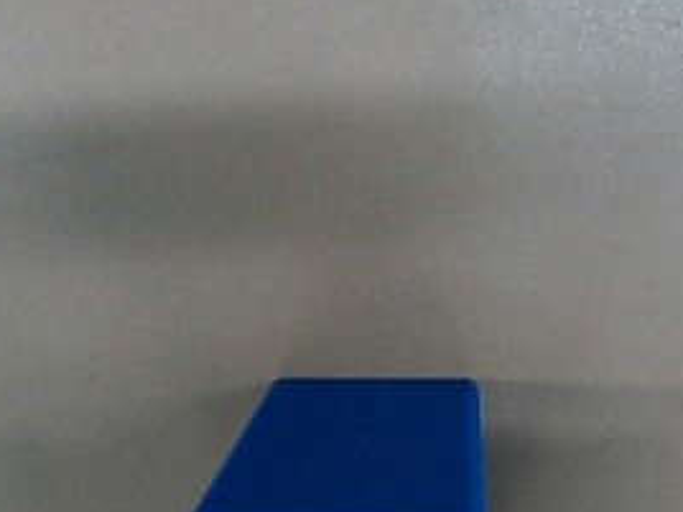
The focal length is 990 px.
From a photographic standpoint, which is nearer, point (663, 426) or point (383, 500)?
point (383, 500)

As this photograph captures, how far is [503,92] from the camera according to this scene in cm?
20.1

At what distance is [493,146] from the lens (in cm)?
20.3

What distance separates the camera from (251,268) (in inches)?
8.45

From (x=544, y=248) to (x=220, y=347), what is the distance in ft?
0.241

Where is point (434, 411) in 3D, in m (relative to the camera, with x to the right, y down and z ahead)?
(0.019, 0.031, 0.197)

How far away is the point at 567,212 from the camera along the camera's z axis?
0.670 feet

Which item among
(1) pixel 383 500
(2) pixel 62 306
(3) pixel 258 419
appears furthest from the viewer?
(2) pixel 62 306

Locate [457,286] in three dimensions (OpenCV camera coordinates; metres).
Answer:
(0.025, 0.006, 0.210)

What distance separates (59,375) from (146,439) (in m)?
0.024

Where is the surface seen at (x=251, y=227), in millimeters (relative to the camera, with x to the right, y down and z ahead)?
(-19, -6, 213)

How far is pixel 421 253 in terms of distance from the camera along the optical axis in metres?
0.210

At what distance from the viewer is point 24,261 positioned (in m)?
0.220

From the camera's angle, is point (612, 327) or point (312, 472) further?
point (612, 327)

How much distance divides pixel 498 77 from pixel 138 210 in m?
0.082

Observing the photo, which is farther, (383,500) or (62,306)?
(62,306)

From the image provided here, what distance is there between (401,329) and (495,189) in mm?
37

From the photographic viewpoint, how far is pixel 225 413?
0.222 metres

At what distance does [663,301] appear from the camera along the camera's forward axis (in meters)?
0.206

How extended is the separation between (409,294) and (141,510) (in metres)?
0.079

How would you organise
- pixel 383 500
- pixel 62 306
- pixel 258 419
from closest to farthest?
pixel 383 500 → pixel 258 419 → pixel 62 306

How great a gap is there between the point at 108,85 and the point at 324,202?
5.2cm

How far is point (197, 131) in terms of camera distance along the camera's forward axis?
21.0 cm
